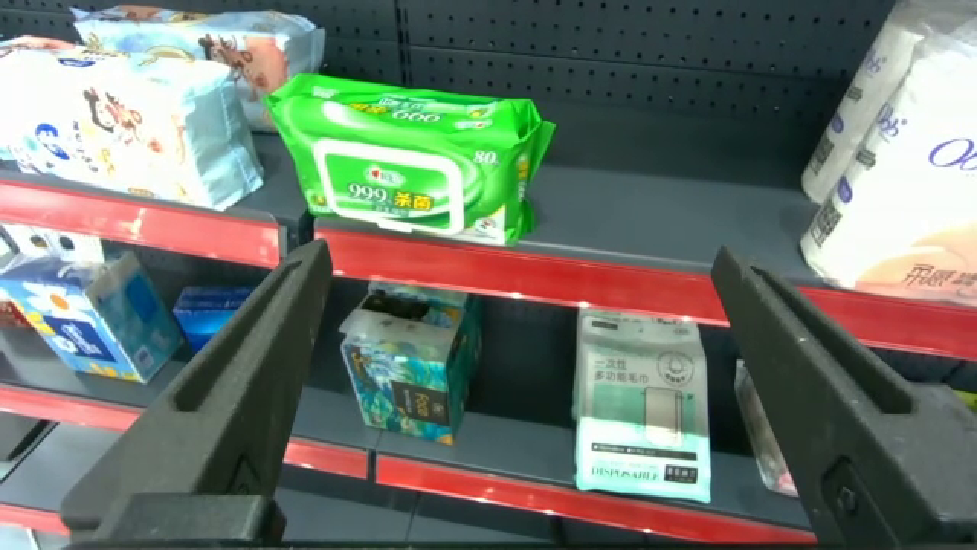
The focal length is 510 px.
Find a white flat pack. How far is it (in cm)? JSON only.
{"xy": [641, 402], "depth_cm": 69.0}
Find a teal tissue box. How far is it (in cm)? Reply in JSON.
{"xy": [405, 367], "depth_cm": 67.5}
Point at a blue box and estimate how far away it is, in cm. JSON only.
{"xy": [92, 313], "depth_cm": 64.6}
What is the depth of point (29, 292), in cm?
64.3
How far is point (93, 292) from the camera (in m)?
0.635
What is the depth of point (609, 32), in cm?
56.4
